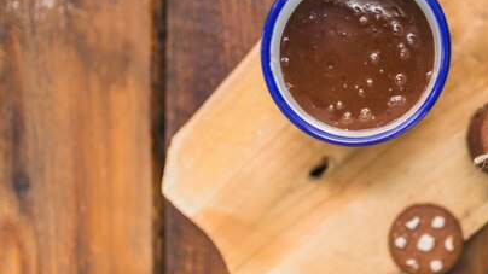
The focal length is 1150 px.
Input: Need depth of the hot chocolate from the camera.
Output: 20.2 inches.
